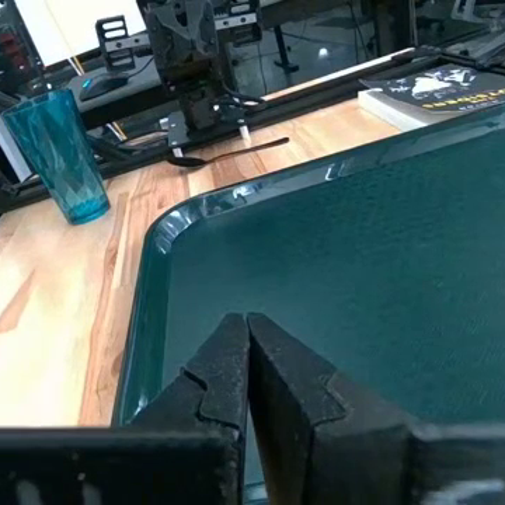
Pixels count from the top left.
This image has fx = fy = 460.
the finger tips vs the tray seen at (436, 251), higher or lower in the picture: Lower
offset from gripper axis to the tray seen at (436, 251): Right: 6.2 in, then down: 2.4 in
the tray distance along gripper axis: 8.6 in
